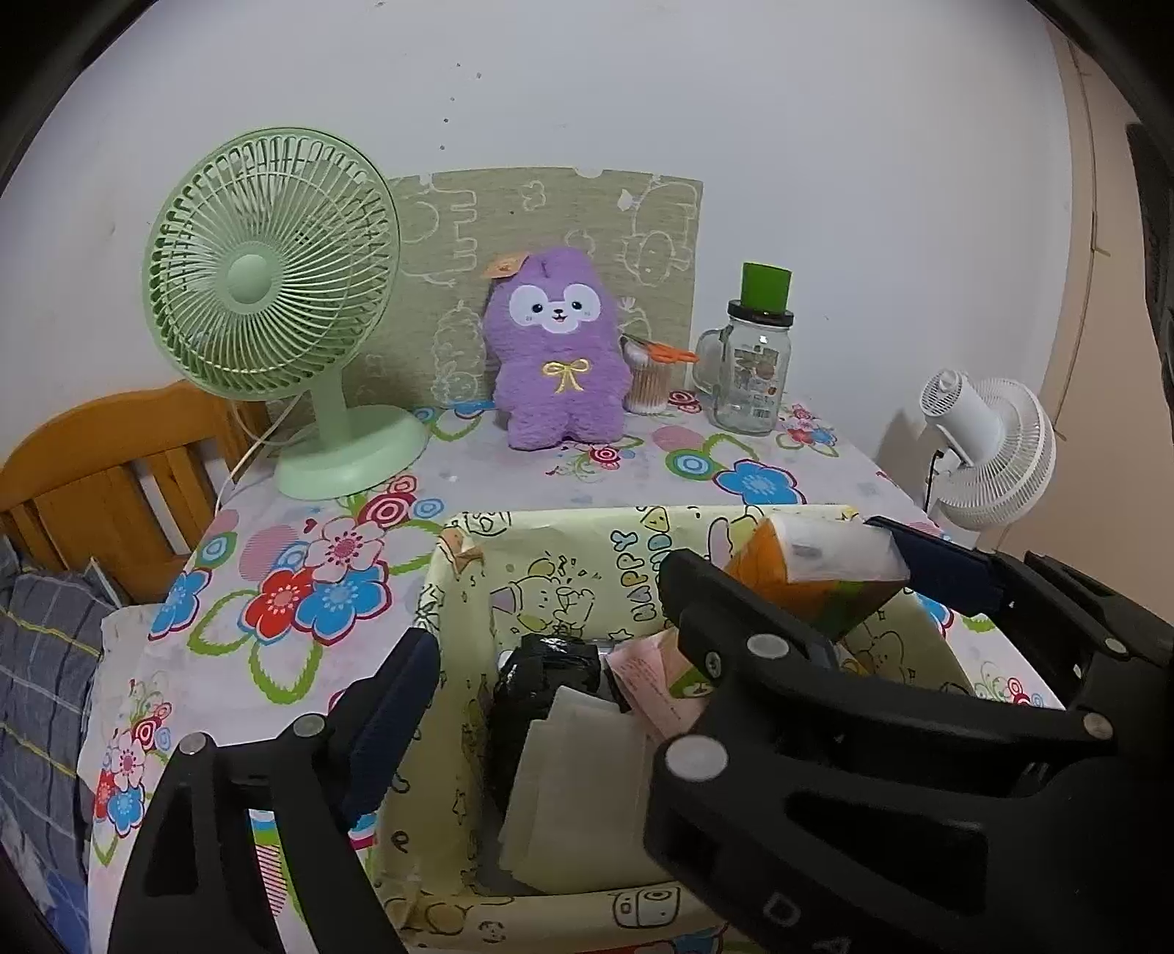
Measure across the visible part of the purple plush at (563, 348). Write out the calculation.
Real size ≈ 11.9 cm
Edges: (498, 358), (617, 340)
Size in pixels = √((617 - 498)² + (358 - 340)²) = 120 px
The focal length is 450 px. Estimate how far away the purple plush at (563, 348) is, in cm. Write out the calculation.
Distance from the camera = focal length · real size / size in pixels = 450 · 11.9 / 120 = 44.6 cm
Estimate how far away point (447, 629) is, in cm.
15.3
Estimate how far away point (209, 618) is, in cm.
23.7
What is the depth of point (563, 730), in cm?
13.4
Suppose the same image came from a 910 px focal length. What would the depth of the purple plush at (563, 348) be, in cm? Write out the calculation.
Distance from the camera = focal length · real size / size in pixels = 910 · 11.9 / 120 = 90.2 cm
